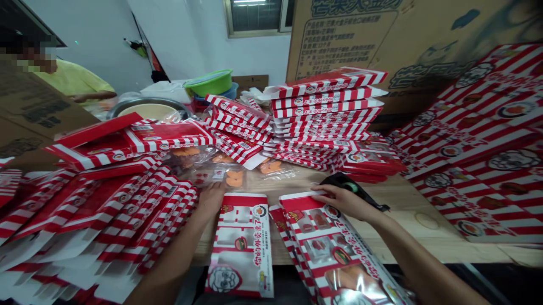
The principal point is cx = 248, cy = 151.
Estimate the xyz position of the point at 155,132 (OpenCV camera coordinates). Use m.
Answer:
(-0.236, -0.065, 0.338)

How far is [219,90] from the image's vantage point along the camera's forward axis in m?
0.778

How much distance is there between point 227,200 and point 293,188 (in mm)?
212

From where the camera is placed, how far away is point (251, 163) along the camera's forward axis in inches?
17.55

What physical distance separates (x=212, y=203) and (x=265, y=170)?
0.227 metres

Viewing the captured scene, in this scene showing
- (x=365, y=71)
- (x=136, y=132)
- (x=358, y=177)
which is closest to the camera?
(x=365, y=71)

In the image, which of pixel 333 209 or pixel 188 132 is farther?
pixel 188 132

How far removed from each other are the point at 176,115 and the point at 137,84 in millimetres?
1636

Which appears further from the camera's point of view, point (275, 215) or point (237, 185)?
point (237, 185)

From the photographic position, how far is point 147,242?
24.9 centimetres

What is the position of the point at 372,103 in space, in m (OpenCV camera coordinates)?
(0.272, -0.141, 0.294)

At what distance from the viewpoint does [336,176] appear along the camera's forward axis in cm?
39.1

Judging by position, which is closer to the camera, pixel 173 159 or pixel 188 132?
pixel 188 132

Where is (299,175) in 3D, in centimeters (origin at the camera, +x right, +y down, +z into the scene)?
(17.8, 11.2, 47.1)

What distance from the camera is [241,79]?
1.655 meters

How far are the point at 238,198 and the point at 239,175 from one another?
10.0 cm

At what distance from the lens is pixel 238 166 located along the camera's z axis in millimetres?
475

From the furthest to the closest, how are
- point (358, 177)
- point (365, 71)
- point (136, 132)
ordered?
point (358, 177), point (136, 132), point (365, 71)

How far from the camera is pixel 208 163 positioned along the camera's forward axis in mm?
494

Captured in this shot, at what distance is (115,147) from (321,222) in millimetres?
521

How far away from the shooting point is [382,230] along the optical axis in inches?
8.93

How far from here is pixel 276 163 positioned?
1.618 feet

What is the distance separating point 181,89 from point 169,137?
2.127 feet
